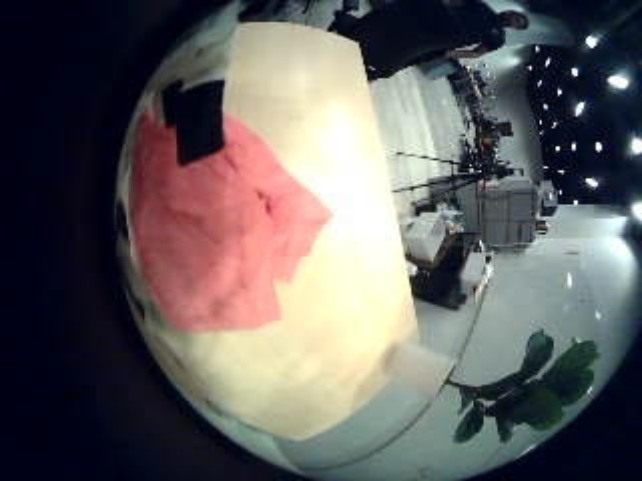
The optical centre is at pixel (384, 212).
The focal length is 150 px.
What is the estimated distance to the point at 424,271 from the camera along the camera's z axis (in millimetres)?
1085

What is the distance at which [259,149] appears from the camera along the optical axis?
6.64 inches

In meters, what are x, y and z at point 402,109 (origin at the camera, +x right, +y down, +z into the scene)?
(0.223, -1.348, 1.734)

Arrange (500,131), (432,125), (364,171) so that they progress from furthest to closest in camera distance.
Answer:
1. (500,131)
2. (432,125)
3. (364,171)

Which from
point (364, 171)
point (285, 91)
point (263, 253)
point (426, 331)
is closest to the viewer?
point (263, 253)

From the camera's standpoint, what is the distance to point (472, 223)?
1.805 meters

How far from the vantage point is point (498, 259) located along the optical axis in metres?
1.540

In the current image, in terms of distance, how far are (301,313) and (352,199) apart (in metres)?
0.252

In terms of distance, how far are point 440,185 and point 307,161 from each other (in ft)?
6.513

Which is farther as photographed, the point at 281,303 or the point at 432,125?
the point at 432,125

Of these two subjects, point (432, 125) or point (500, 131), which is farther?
point (500, 131)

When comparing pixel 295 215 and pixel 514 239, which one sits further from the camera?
pixel 514 239

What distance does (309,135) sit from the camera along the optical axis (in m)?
0.245

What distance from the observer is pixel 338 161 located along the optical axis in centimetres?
29.3

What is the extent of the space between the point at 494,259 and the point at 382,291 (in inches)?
72.89

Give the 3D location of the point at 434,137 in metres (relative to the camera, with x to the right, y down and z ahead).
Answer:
(0.860, -1.306, 2.401)

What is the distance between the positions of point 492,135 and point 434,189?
4.560 meters

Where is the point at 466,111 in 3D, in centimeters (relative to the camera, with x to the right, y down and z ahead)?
(271.1, -336.0, 404.4)

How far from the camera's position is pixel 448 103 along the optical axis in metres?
3.262

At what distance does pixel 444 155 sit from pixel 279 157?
9.748 feet

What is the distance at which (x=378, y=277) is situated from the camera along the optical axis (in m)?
0.372

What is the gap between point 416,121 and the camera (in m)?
1.978

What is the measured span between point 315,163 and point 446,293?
135.7 centimetres
